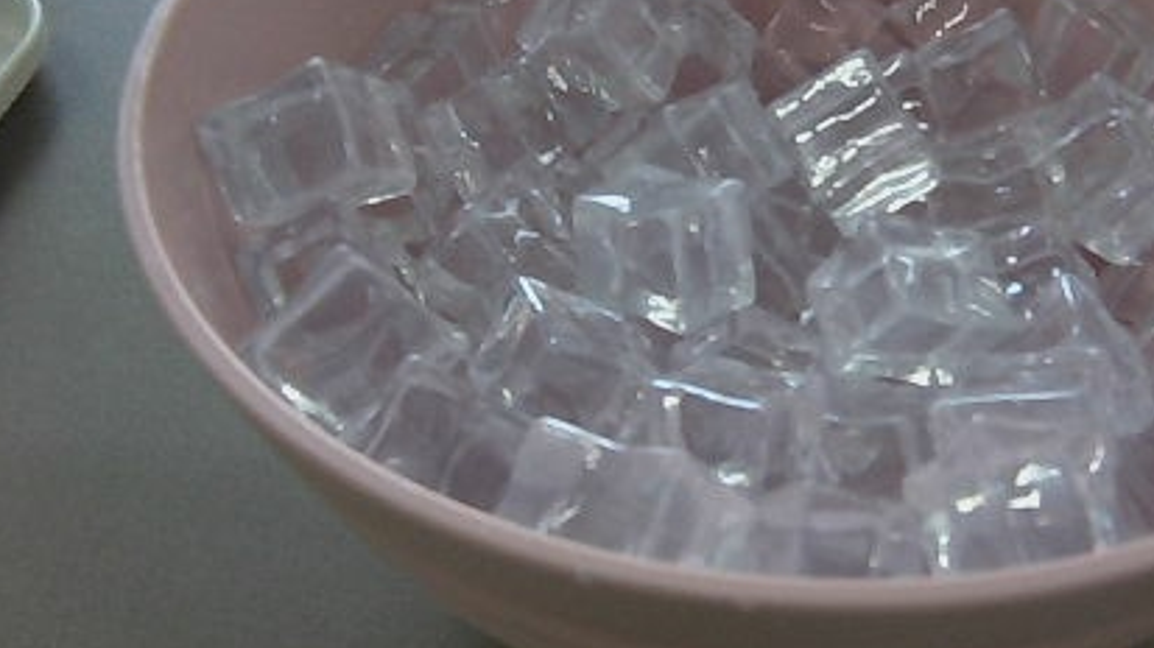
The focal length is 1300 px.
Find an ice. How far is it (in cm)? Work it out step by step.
Position in the image: (308, 143)
Edge pixels: (210, 162), (400, 116)
Size in pixels = sqrt((400 - 210)^2 + (162 - 116)^2) = 195 px
Actual size: about 3.0 cm
Distance = focal length * actual size / size in pixels = 1300 * 3.0 / 195 = 20.0 cm
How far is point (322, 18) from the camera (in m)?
0.226
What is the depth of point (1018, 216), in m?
0.233
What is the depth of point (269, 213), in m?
0.200
